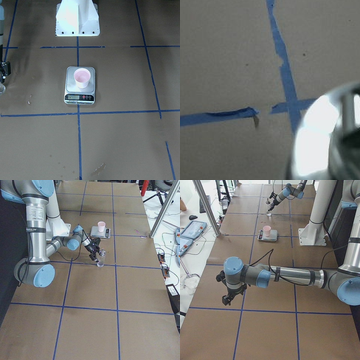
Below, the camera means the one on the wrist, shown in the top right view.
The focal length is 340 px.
- range to point (285, 113): 28.7 cm
- farther from camera (point (343, 102) vs point (302, 32)): point (302, 32)
- point (181, 1) / point (302, 32) distance: 13.3 cm
- real distance point (237, 0) to point (183, 128): 16.4 cm
- viewer distance to point (181, 1): 37.4 cm
- 3D distance between point (285, 113) and point (343, 102): 13.9 cm
